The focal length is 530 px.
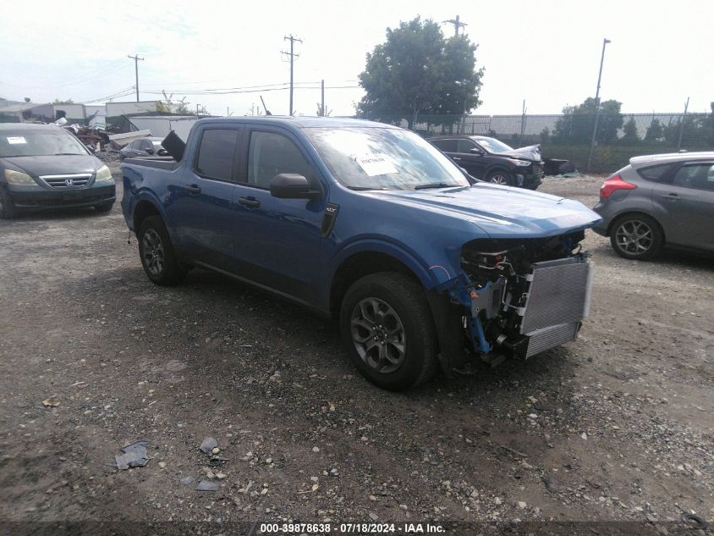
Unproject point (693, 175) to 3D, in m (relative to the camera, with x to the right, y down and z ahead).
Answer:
(4.36, -1.20, 6.84)

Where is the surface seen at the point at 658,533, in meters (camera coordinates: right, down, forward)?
(1.39, 1.23, 2.44)

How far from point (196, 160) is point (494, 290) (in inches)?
131

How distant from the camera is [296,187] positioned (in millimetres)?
3730

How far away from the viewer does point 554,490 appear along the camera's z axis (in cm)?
272

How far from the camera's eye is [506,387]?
3.75m

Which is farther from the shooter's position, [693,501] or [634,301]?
[634,301]

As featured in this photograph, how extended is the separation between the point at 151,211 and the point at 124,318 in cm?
144

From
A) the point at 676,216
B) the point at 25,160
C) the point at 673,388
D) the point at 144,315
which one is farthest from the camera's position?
the point at 25,160

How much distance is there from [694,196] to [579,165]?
1704 cm

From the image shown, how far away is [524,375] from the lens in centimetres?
393

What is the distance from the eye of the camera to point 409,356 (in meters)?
3.38

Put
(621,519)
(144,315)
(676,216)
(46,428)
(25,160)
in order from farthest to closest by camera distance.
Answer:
(25,160), (676,216), (144,315), (46,428), (621,519)

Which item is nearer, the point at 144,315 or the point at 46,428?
the point at 46,428

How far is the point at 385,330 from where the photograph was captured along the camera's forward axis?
140 inches

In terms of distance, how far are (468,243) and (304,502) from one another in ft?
5.58

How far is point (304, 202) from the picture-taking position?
4.00 m

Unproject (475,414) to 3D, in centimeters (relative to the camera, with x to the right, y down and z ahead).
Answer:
(77, 94, 340)

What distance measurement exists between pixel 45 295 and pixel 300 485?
431cm

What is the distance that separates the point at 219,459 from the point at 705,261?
24.1 feet

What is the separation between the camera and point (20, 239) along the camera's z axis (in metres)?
8.44

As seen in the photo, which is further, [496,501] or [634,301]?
[634,301]

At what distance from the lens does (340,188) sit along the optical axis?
3810 mm
